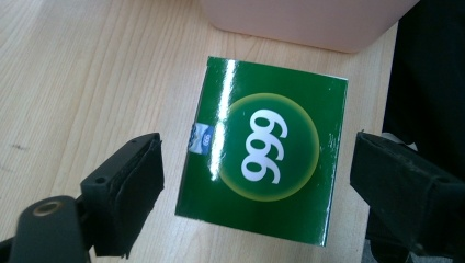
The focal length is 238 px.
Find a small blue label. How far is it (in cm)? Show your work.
Position in the image: (201, 136)
Edges: (197, 153), (204, 123)
Size in pixels = sqrt((204 - 197)^2 + (153 - 123)^2) = 31 px
Physical size ≈ 1.6 cm
Distance = focal length * physical size / size in pixels = 238 * 1.6 / 31 = 12.3 cm
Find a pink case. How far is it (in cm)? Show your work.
Position in the image: (306, 21)
Edges: (215, 26), (391, 26)
Size in pixels = 391 - 215 = 176 px
Physical size ≈ 13.2 cm
Distance = focal length * physical size / size in pixels = 238 * 13.2 / 176 = 17.8 cm
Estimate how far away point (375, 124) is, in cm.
19.2
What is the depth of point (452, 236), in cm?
6.0
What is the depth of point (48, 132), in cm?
20.8
